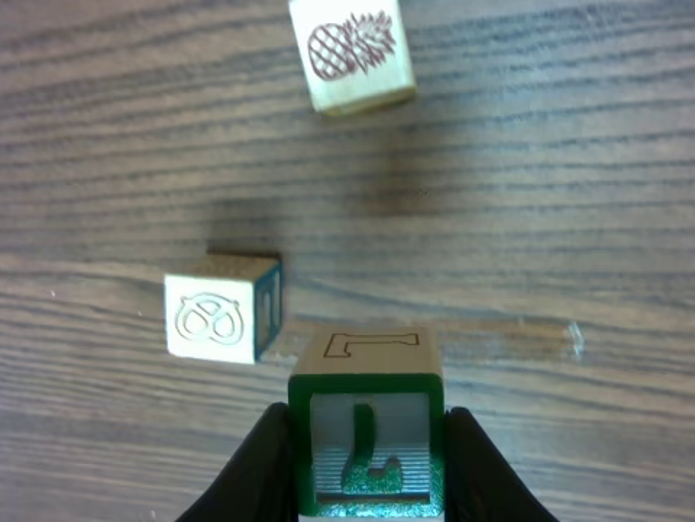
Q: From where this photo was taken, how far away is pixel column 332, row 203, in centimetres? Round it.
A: Approximately 17 centimetres
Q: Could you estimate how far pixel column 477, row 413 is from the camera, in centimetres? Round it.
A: Approximately 18 centimetres
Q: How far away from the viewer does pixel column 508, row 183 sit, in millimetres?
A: Approximately 160 millimetres
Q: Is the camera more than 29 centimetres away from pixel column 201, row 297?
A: No
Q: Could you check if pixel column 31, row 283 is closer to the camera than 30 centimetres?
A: Yes
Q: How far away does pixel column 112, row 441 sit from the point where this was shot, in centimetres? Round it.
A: Approximately 22 centimetres
